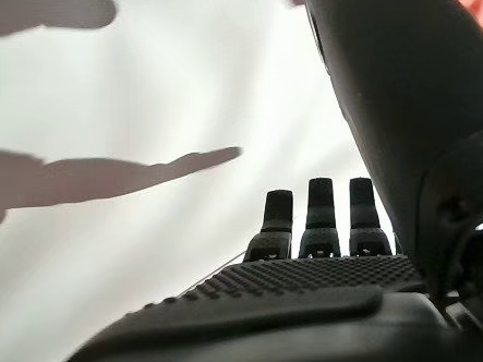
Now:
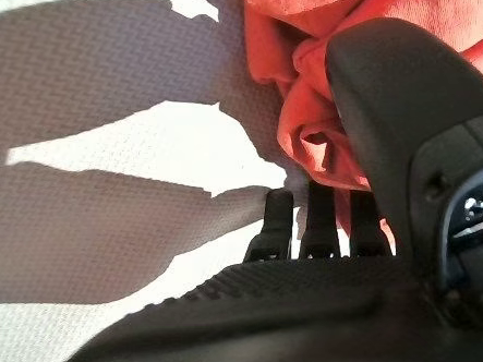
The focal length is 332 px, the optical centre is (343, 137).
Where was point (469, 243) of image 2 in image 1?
on the gripper
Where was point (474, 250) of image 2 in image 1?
on the gripper
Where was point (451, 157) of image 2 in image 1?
on the gripper
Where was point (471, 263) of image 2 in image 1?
on the gripper
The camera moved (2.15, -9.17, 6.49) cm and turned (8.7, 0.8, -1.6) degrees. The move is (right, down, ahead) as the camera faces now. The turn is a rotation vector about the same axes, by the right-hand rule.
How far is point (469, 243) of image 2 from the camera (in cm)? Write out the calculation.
Same point in image 1: it moves with the camera, so can't triangulate
Estimated depth: about 5.6 cm
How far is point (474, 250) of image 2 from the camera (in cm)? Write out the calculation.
Same point in image 1: it moves with the camera, so can't triangulate
Estimated depth: about 5.5 cm
